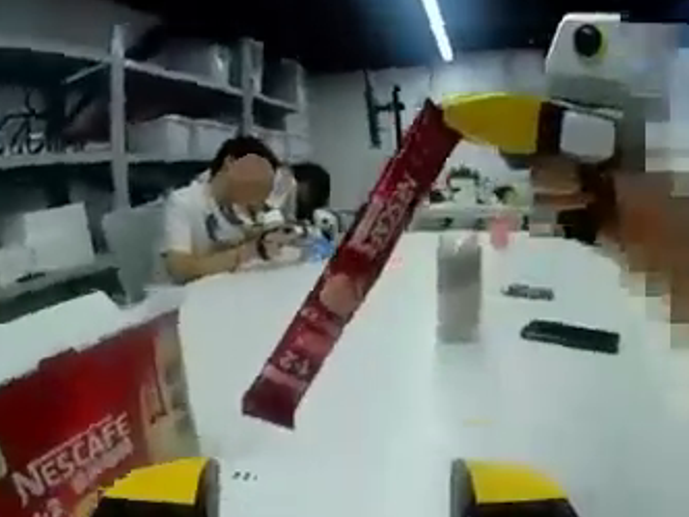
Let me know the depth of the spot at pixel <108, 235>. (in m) approximately 1.542 m
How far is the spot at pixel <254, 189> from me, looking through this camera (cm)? approximately 152.5 cm
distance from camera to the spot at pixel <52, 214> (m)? approximately 1.858 m
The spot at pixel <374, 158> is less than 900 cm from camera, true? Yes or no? yes
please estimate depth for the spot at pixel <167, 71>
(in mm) approximately 2516 mm
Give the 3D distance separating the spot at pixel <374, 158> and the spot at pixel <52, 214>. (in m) approximately 3.881 m
